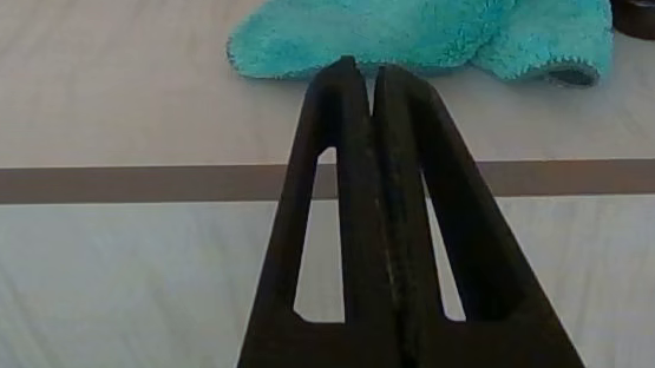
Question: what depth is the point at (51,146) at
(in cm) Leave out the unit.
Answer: 32.2

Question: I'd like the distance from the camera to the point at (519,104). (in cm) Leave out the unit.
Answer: 34.1

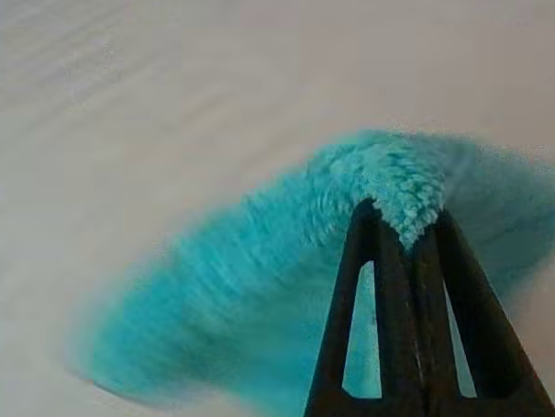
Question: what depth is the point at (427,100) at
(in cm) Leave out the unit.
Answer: 32.6

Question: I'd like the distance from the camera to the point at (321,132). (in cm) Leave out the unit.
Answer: 31.7

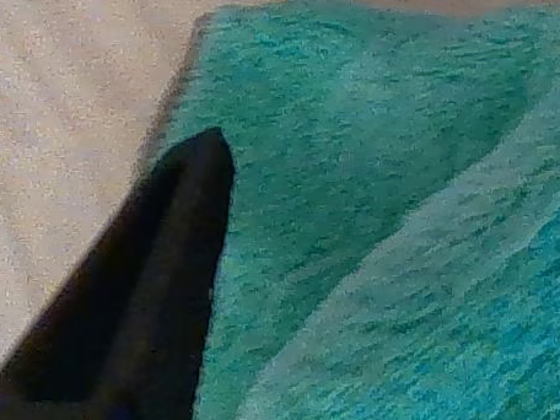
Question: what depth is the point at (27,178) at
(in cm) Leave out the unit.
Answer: 21.4

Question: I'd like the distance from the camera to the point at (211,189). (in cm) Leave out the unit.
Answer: 11.4

